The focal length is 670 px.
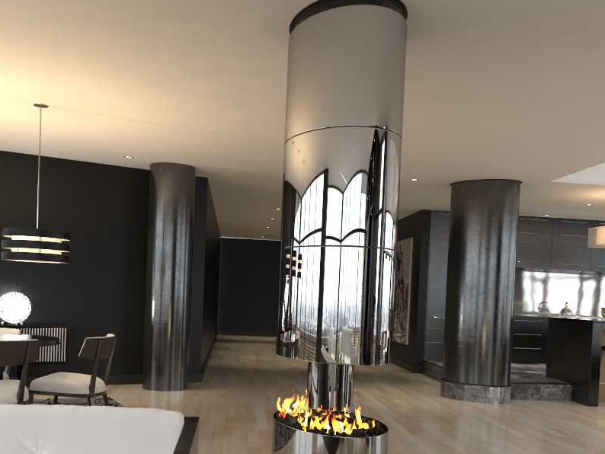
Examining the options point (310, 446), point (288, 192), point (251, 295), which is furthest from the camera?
point (251, 295)

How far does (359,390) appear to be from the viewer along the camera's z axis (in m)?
8.68

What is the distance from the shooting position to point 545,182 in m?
8.32

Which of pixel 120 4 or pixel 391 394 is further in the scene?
pixel 391 394

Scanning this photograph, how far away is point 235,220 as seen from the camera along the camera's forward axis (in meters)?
14.4

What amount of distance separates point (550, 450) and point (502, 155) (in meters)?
2.99

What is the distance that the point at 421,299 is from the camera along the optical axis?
11.1 m

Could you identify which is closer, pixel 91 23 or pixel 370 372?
pixel 91 23

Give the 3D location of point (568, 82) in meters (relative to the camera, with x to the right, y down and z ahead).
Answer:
(1.79, -0.96, 4.65)

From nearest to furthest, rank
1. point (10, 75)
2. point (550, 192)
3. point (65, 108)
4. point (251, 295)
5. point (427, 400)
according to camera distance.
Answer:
1. point (10, 75)
2. point (65, 108)
3. point (427, 400)
4. point (550, 192)
5. point (251, 295)

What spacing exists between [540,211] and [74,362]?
7.40m

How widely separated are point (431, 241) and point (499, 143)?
16.0 ft

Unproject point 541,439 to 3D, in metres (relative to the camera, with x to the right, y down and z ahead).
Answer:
(2.20, 1.94, 5.93)

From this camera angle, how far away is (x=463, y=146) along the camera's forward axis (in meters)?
6.65

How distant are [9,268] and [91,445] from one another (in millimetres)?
6249

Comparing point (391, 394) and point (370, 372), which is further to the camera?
point (370, 372)

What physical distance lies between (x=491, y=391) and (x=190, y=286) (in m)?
3.91

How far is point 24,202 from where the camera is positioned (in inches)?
317

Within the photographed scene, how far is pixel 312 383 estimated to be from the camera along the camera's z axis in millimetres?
3625

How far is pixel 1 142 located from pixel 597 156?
20.5ft

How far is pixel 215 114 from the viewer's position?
5.94 meters

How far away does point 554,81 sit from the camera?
4.65 metres

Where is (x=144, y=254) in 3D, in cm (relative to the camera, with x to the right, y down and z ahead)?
(-201, 35, 866)
